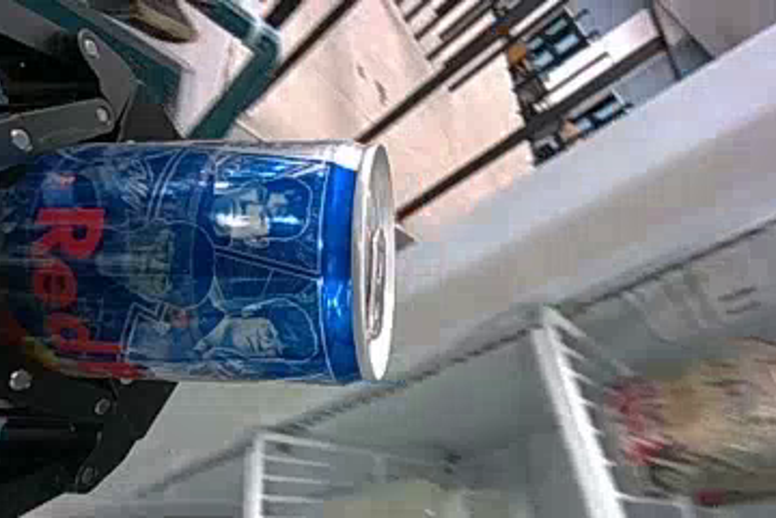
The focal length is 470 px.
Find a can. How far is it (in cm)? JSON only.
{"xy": [190, 260], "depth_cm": 9.7}
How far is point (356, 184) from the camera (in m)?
0.098
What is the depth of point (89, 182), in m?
0.102
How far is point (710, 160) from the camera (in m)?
0.214
